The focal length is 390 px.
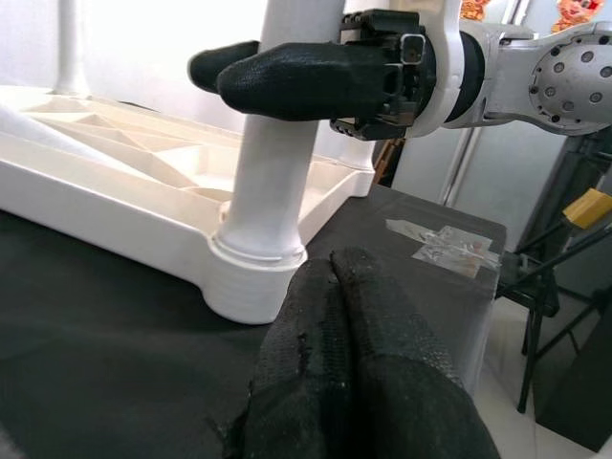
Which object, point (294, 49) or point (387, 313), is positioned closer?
point (387, 313)

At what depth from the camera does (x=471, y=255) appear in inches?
16.94

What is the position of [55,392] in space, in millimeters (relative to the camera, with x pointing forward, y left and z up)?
(152, 99, -64)

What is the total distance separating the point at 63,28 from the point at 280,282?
1.712 ft

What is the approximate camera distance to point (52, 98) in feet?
1.511

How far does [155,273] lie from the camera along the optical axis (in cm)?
24.2

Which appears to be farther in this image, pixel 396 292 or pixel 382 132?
pixel 382 132

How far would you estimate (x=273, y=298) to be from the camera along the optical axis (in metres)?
0.215

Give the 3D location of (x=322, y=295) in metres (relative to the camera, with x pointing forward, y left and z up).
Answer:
(0.074, -0.002, -0.013)

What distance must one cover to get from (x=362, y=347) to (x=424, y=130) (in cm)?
16.0

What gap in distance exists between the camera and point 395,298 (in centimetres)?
7.2

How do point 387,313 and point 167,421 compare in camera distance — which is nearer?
point 387,313

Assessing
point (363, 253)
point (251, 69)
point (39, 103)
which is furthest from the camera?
point (39, 103)

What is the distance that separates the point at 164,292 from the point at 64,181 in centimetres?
9.5

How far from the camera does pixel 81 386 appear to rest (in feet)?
0.518

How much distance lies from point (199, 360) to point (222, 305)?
0.036 meters

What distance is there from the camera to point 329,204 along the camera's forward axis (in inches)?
15.31

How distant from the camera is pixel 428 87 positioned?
7.19 inches

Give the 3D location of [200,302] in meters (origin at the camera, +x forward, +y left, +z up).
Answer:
(0.228, 0.064, -0.043)

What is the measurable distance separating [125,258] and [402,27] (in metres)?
0.206

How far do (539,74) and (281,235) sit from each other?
0.550 ft

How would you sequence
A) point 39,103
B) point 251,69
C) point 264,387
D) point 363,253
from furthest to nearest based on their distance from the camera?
point 39,103 > point 251,69 > point 363,253 > point 264,387

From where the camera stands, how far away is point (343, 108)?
150 mm
